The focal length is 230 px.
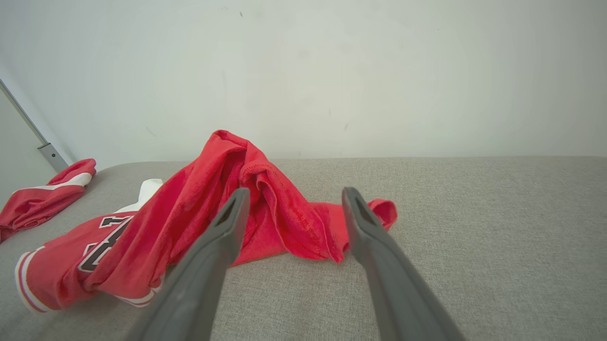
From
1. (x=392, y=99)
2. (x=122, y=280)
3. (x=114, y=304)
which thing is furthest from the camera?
(x=392, y=99)

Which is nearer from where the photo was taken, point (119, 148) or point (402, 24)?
point (402, 24)

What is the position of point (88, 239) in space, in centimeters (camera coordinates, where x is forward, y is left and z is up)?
(18.9, 18.0, -5.9)

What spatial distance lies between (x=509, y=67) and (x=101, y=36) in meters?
0.84

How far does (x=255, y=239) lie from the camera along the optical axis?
0.730ft

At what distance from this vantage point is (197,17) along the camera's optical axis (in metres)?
0.45

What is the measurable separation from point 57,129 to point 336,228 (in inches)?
42.35

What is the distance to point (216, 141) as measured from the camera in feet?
0.76

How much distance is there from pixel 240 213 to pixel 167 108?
617mm

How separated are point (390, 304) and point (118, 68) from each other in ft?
2.49

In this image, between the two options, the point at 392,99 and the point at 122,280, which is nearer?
the point at 122,280

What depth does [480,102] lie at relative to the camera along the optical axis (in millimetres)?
394

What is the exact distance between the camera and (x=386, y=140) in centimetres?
48.0

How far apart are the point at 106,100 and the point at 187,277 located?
80.3 centimetres

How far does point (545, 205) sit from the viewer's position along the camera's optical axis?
0.22m

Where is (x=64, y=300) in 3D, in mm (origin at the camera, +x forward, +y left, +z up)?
(169, 184, -102)

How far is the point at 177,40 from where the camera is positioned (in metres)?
0.48

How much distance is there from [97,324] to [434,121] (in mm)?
540

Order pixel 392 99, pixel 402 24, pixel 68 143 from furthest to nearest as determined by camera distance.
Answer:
pixel 68 143, pixel 392 99, pixel 402 24

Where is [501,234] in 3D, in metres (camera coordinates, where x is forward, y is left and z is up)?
(0.200, -0.178, -0.058)

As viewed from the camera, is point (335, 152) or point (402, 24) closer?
point (402, 24)

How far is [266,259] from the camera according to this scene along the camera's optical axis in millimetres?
217

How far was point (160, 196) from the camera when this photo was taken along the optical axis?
19.8 centimetres
